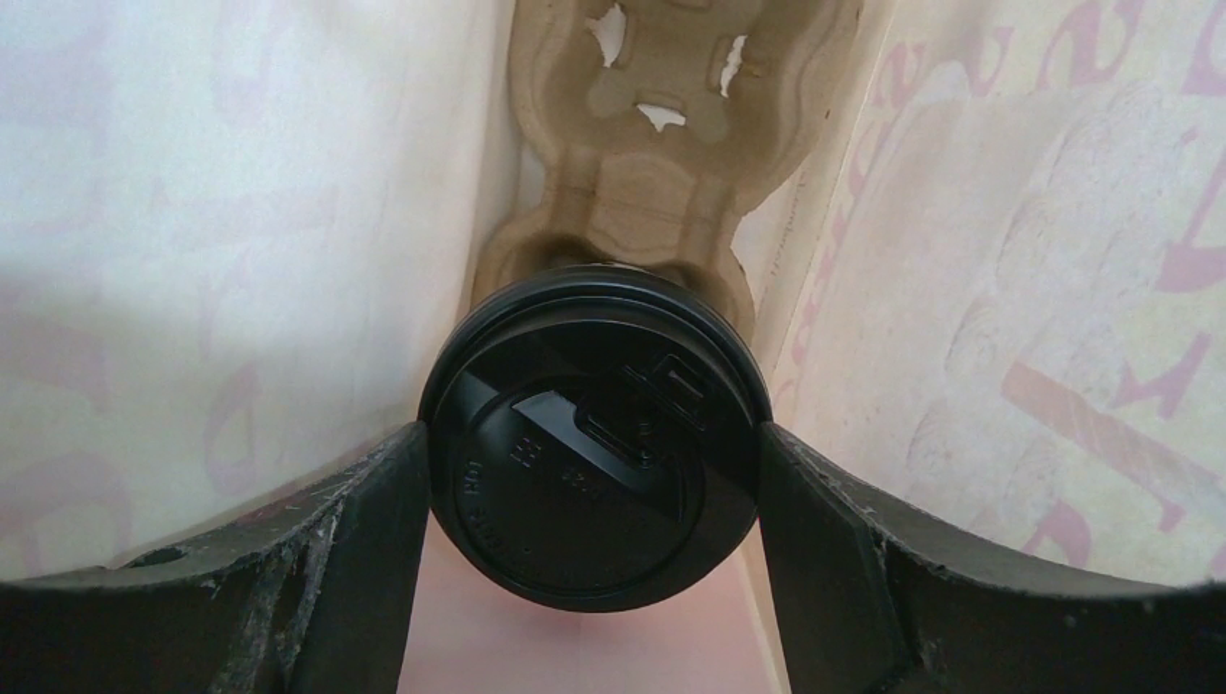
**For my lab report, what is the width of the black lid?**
Roughly 7.4 cm.

